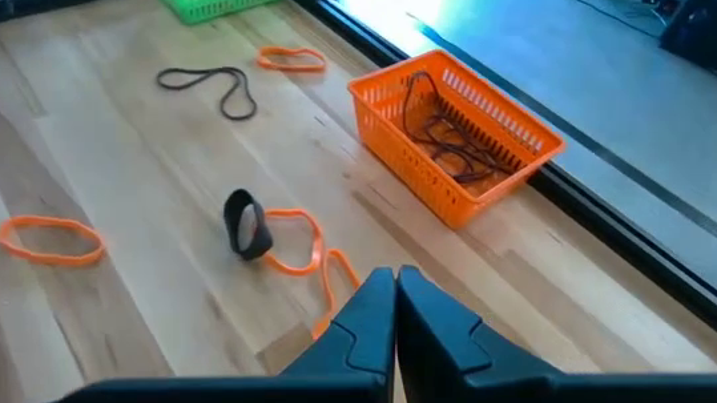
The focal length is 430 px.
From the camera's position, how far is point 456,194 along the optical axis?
311mm

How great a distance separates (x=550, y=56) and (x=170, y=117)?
7.102ft

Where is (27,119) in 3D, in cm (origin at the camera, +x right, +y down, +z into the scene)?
(-29.2, -7.3, 37.9)

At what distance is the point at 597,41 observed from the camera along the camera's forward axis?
2.264 meters

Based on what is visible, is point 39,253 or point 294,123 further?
point 294,123

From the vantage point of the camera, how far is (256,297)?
0.972ft

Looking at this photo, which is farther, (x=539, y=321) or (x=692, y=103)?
(x=692, y=103)

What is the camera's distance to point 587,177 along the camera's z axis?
1.639 metres

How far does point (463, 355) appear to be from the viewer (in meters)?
0.062

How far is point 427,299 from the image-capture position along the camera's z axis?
0.082 m

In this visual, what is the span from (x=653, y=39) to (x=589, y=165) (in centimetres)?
120.6

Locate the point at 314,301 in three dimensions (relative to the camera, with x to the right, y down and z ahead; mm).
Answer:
(-30, 69, 299)

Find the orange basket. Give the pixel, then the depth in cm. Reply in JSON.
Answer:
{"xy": [456, 132], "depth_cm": 41.5}

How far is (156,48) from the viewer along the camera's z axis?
1.510ft

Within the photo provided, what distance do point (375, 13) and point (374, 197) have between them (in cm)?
212.5

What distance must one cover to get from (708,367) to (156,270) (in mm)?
392

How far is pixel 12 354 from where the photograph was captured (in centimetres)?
25.7

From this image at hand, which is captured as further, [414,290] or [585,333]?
[585,333]
